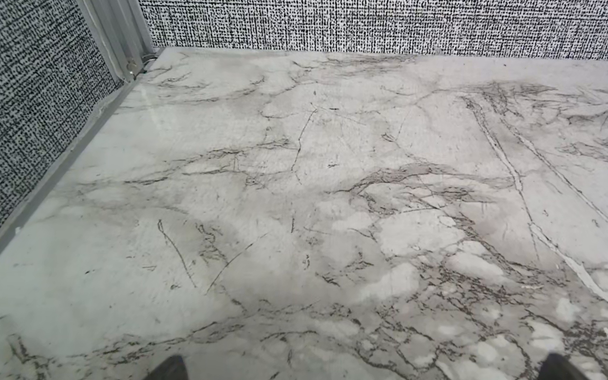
Prompt: Hey, which is nearer the camera, point [379, 306] or point [89, 79]?
(1) point [89, 79] (2) point [379, 306]
Response: 2

Prompt: In this picture, how far from the camera is point [205, 212]?
(1) 264 mm (2) 145 mm (3) 481 mm
Response: 1

Prompt: Can you tell if point [533, 322] is closer to the camera than point [322, 98]?
(1) Yes (2) No
Response: 1

Prompt: what is distance of point [501, 287] to the camera
(1) 203 mm (2) 54 mm (3) 105 mm
Response: 1

Prompt: Quick check: how far is point [89, 79] from point [379, 306]?
(1) 39 mm (2) 186 mm (3) 85 mm (4) 405 mm
Response: 4

Prompt: From the viewpoint of this shot, is point [252, 369] under 90 mm away?
(1) No (2) Yes
Response: 1

